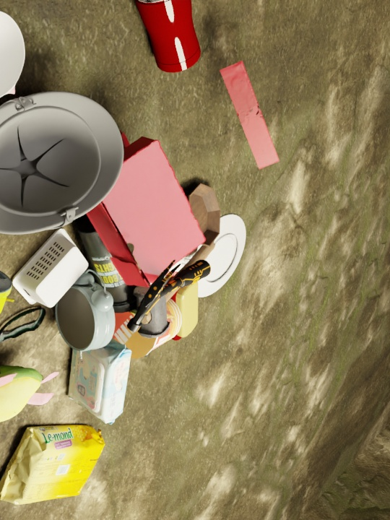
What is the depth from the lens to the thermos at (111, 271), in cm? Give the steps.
Opposite edges: (86, 219), (133, 311)
True size across the line of sight ≈ 18.6 cm
Size in pixels = sqrt((133 - 86)^2 + (311 - 219)^2) = 103 px
Focal length ≈ 660 px
Distance from the camera = focal length * true size / size in pixels = 660 * 18.6 / 103 = 119.2 cm
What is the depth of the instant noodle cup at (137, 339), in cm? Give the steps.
Opposite edges: (114, 340), (179, 308)
True size across the line of sight ≈ 14.6 cm
Size in pixels = sqrt((179 - 114)^2 + (340 - 308)^2) = 72 px
Distance from the camera = focal length * true size / size in pixels = 660 * 14.6 / 72 = 133.8 cm
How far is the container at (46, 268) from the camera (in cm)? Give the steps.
Opposite edges: (76, 244), (25, 300)
True size across the line of sight ≈ 12.8 cm
Size in pixels = sqrt((76 - 25)^2 + (300 - 244)^2) = 76 px
Distance from the camera = focal length * true size / size in pixels = 660 * 12.8 / 76 = 111.2 cm
